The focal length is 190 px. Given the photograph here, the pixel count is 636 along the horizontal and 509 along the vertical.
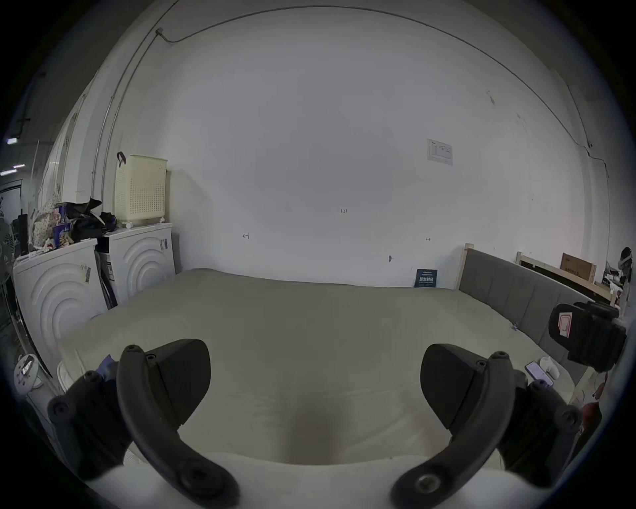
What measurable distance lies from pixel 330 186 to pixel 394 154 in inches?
19.04

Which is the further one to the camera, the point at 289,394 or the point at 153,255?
the point at 153,255

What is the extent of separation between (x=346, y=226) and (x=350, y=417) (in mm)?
1012

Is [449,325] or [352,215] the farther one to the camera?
[352,215]

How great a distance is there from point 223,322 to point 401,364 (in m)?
0.674

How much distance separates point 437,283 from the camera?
1212 millimetres

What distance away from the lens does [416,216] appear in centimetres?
113.3

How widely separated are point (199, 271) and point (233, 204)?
0.539m

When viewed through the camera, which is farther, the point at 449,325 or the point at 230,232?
the point at 230,232

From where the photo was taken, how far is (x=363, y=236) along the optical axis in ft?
3.854

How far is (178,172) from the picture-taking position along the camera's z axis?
3.717 ft

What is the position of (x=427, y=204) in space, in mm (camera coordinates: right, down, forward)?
(738, -344, 1111)

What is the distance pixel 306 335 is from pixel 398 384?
1.194 ft

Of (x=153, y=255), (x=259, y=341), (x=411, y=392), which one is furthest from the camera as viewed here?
(x=153, y=255)

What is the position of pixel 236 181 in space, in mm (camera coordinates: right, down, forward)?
(-560, -503, 1138)

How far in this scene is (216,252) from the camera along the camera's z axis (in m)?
1.249

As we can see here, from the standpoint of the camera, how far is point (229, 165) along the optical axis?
1.115 metres

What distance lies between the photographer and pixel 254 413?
32.0 centimetres

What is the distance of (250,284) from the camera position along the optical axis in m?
1.072

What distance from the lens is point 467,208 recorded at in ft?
3.514

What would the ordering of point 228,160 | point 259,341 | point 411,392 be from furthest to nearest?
point 228,160, point 259,341, point 411,392

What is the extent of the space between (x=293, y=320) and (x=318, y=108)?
50.59 inches

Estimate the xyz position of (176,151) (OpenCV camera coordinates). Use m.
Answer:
(-1.165, -0.851, 1.095)
